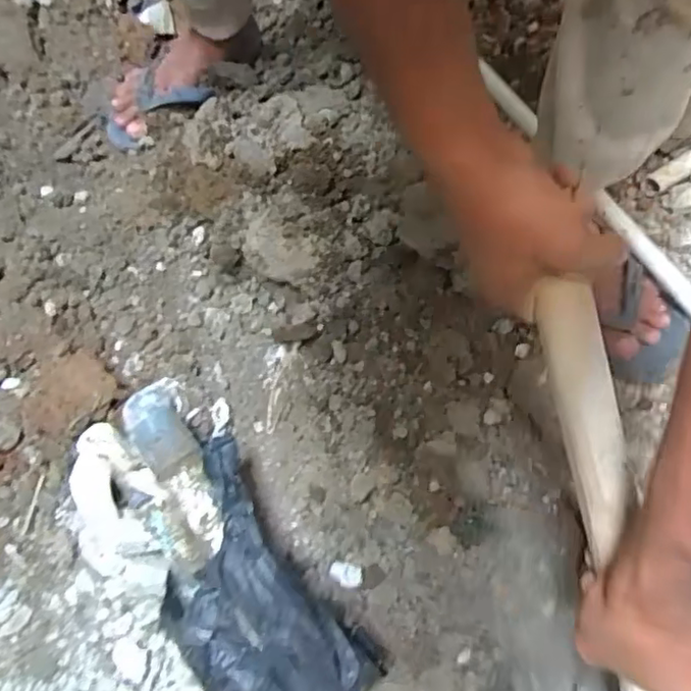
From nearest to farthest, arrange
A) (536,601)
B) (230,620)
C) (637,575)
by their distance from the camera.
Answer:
1. (637,575)
2. (230,620)
3. (536,601)

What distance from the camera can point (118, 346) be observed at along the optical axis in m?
0.70

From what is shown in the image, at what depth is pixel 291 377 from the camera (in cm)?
73.2

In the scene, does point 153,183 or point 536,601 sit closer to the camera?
point 536,601

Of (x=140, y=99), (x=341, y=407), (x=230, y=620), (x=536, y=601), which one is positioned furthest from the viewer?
(x=140, y=99)

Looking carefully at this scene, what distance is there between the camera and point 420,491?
2.397 ft

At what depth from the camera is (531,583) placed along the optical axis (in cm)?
65.9

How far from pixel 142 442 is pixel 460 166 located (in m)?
0.41

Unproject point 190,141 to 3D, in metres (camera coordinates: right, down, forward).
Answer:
(-0.203, -0.267, 0.825)

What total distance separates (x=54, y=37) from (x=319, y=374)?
0.65 m

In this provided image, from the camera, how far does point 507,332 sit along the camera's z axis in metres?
0.73

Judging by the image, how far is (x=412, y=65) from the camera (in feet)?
1.03

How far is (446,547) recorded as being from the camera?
0.70 m

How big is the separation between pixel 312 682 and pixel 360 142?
60.4 cm

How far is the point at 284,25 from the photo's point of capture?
92.2 centimetres

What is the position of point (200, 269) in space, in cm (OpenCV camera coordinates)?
(-18.1, -9.4, 78.4)

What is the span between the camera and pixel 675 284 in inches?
26.66

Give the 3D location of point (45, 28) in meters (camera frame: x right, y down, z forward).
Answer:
(-0.438, -0.463, 0.923)

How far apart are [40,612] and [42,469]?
15.2cm

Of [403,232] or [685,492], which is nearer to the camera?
[685,492]

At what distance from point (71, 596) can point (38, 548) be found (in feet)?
0.22

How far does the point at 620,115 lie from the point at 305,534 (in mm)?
507

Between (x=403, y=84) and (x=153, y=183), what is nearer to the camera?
(x=403, y=84)
